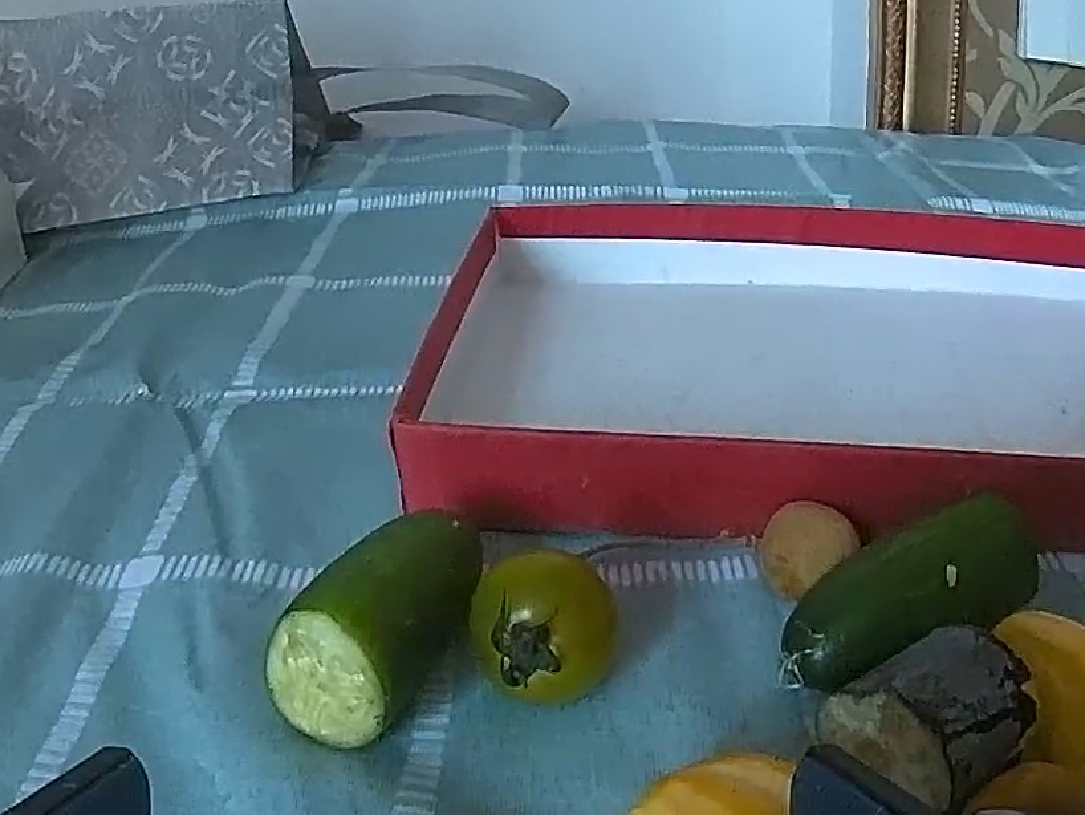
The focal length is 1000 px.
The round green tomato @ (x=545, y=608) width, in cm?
Approximately 3.2 cm.
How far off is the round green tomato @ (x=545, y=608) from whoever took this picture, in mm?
The depth is 212 mm.
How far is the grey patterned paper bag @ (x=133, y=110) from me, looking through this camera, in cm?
Its depth is about 52.5 cm.
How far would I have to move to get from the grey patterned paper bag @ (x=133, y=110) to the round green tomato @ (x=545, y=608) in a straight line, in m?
approx 0.460 m
